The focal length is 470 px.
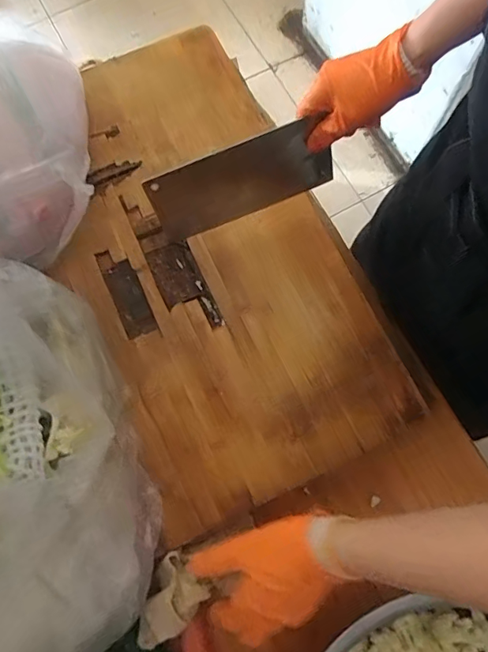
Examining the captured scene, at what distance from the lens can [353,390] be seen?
589 millimetres

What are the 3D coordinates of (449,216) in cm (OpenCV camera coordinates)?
(19.9, -10.6, 44.6)

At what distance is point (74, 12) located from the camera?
1.797 m

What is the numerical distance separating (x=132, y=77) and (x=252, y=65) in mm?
1269

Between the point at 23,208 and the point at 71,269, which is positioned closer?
the point at 23,208

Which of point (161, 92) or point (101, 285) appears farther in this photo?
point (161, 92)

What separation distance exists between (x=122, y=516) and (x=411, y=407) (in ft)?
1.156

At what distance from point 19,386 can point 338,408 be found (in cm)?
36.0

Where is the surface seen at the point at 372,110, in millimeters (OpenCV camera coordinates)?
(136, -228, 486)

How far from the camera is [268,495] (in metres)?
0.559

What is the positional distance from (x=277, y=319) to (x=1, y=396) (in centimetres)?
32.1

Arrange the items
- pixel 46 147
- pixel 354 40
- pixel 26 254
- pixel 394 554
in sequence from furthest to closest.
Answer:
1. pixel 354 40
2. pixel 26 254
3. pixel 46 147
4. pixel 394 554

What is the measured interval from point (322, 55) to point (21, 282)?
63.42 inches

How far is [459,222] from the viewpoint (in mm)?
431

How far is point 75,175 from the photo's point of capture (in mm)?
554

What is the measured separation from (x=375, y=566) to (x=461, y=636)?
9.49 inches

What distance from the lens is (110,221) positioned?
2.160 ft

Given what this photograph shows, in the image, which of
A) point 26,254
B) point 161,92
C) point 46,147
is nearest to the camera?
point 46,147

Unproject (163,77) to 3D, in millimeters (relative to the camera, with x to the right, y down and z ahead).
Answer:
(-123, -380, 709)

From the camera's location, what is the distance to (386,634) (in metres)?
0.529

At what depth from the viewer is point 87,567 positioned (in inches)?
17.15

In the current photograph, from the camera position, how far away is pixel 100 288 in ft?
2.054

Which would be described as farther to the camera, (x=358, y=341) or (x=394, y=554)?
(x=358, y=341)
